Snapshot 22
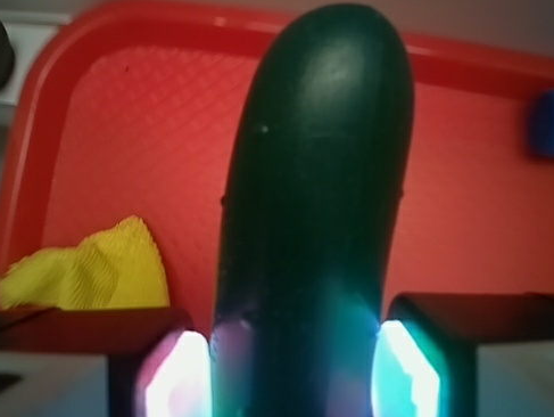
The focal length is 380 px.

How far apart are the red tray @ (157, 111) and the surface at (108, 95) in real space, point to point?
0.031 meters

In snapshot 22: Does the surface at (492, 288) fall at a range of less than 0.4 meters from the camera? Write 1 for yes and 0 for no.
1

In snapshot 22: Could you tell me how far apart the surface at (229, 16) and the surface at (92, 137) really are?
0.103 meters

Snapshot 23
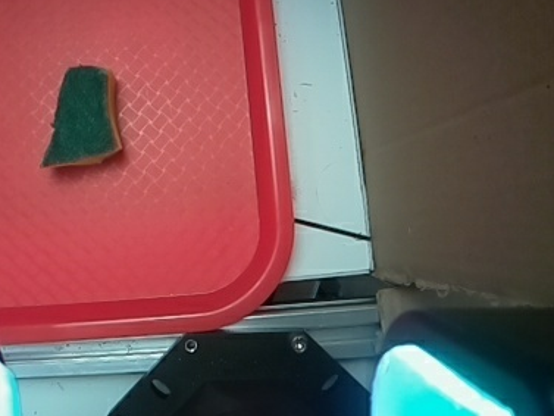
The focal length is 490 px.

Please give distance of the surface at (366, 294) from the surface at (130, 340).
0.149 meters

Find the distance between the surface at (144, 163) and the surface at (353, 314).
0.158 meters

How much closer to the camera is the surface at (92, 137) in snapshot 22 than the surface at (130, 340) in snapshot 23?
0.079 meters

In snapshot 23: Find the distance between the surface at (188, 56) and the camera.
0.298 meters

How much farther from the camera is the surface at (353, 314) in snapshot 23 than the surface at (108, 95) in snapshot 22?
0.102 meters

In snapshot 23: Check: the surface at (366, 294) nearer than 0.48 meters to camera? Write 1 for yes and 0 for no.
1

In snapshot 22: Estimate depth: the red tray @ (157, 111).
0.211 meters

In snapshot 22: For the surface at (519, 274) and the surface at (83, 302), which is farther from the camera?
the surface at (519, 274)

